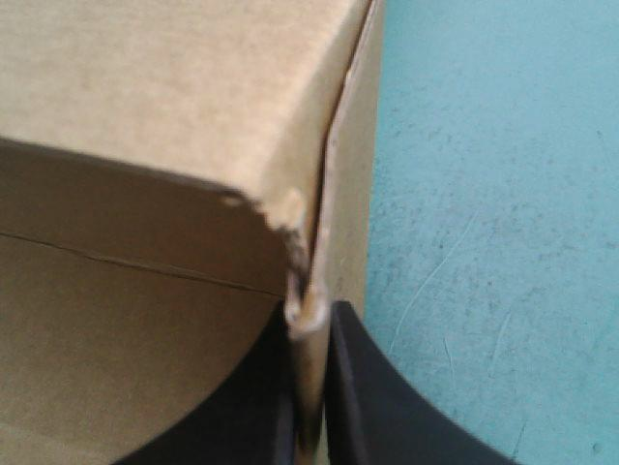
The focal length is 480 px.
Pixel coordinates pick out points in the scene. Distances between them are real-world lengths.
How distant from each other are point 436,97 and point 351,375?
259 mm

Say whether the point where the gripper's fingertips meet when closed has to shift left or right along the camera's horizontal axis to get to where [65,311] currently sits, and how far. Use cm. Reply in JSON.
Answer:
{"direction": "left", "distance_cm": 11.2}

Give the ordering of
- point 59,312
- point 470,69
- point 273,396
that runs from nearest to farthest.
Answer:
point 273,396 → point 59,312 → point 470,69

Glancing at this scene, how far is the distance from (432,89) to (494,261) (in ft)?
0.39

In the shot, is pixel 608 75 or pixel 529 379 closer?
pixel 529 379

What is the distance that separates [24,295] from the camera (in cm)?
22.1

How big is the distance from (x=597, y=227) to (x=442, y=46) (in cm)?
15.2

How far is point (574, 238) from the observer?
10.29 inches

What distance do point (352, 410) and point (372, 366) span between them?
0.049ft

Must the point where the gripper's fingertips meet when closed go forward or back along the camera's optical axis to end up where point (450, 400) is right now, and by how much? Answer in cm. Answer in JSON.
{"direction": "forward", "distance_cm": 11.5}

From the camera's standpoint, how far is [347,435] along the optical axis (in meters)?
0.07

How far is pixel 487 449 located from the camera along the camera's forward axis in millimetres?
63

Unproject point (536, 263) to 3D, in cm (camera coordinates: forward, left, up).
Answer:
(25.8, -12.2, -2.9)

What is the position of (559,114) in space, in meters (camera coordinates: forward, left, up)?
(0.294, -0.153, 0.058)

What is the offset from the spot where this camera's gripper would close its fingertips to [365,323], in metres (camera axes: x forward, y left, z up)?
(0.136, -0.029, -0.029)

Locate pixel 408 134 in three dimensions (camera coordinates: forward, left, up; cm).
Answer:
(30.2, -6.3, 4.8)

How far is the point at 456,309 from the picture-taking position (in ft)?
0.83

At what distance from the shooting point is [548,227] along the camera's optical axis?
266 millimetres

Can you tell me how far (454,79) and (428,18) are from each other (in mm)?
56

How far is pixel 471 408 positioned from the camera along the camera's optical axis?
0.23 meters

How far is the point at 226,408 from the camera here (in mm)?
73

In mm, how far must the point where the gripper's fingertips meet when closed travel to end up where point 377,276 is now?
149

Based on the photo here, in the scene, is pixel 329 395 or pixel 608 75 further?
pixel 608 75

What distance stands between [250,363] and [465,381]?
0.18 m

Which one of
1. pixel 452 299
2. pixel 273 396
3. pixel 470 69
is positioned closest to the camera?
pixel 273 396

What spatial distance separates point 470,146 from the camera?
293 mm
